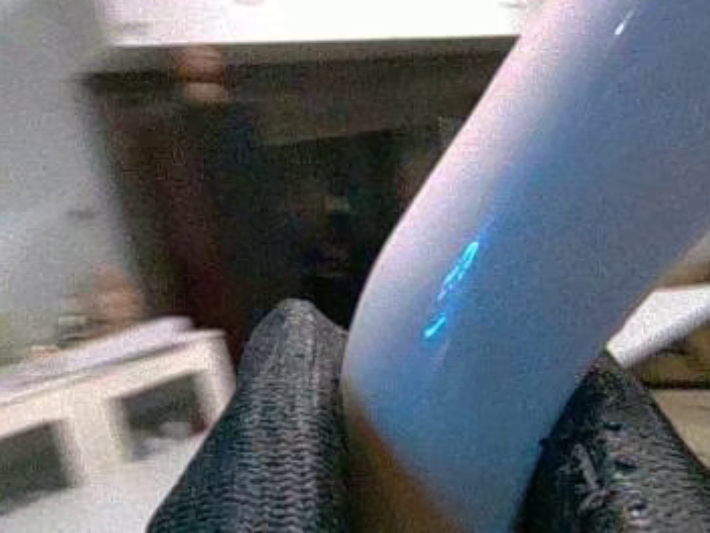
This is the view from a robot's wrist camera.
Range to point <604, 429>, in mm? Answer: 67 millimeters.
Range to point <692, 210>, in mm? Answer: 69 millimeters.
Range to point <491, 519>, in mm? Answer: 73 millimeters.
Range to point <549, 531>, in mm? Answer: 65 millimeters.
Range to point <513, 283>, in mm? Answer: 69 millimeters.
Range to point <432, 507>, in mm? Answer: 74 millimeters.
